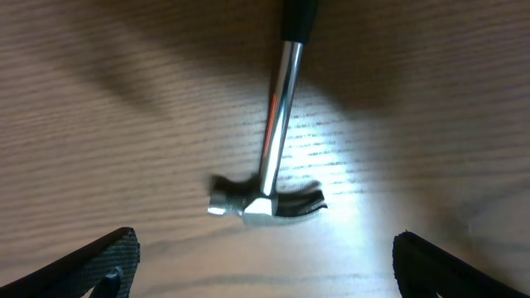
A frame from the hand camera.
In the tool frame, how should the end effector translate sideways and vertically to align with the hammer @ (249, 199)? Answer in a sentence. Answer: Move 0.9cm left and 2.1cm down.
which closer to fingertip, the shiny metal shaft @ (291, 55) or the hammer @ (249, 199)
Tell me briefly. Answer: Looks like the hammer.
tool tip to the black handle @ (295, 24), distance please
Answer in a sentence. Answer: I'd put it at 9.0cm.
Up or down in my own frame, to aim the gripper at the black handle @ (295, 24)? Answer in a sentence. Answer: Go up.
